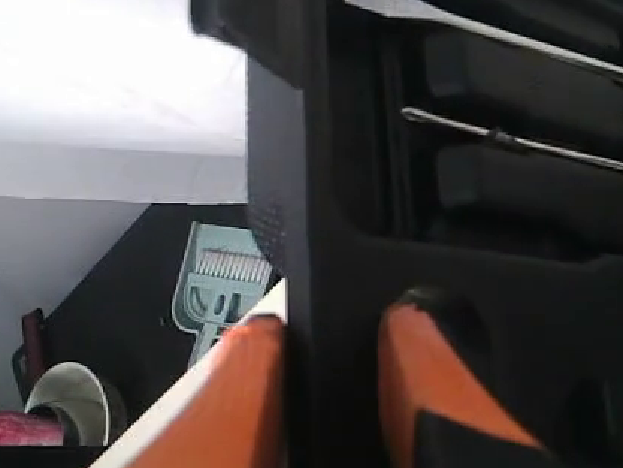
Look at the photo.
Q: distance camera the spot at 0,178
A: around 43 centimetres
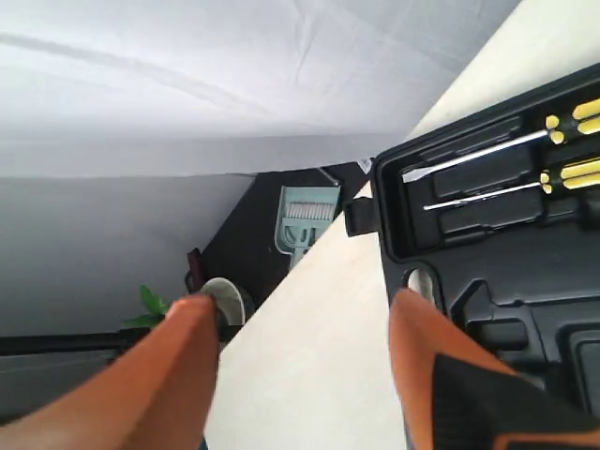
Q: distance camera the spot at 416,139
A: around 31 centimetres
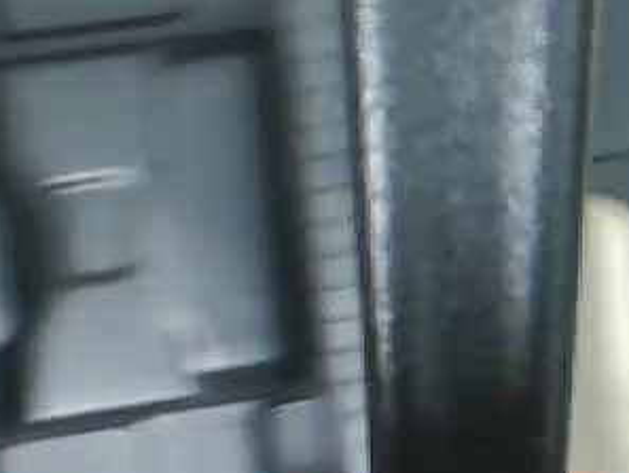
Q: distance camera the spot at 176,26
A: around 18 centimetres
